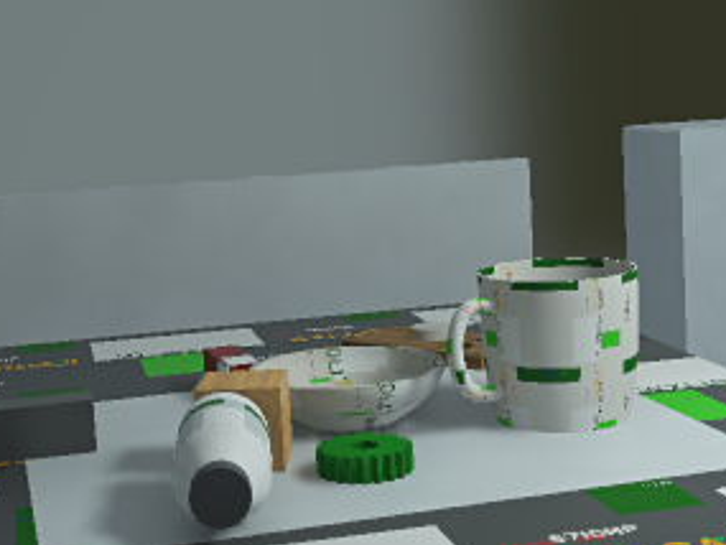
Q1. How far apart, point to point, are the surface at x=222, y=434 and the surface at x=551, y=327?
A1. About 0.232 m

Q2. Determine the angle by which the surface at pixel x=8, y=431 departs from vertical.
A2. About 0 degrees

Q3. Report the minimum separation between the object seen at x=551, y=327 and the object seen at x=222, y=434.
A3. About 0.126 m

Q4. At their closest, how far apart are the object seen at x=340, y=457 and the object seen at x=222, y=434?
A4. About 0.027 m

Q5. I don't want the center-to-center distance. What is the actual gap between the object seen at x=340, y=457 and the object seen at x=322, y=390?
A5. About 0.035 m

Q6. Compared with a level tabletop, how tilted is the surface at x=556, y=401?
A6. About 82 degrees

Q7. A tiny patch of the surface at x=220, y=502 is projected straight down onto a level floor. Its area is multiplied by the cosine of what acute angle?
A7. About 90 degrees

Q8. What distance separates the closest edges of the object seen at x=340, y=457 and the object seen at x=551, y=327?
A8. About 0.061 m

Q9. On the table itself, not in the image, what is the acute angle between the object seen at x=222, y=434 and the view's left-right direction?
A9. About 85 degrees

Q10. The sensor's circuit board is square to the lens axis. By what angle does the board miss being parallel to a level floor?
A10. About 82 degrees

